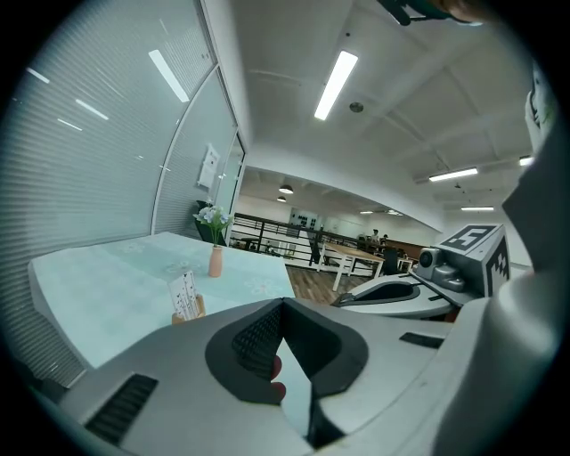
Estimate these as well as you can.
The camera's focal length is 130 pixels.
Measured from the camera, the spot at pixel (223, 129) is one hundred forty-nine centimetres away.
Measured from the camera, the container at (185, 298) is twenty-five centimetres away.
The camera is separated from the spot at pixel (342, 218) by four hundred thirty-nine centimetres.
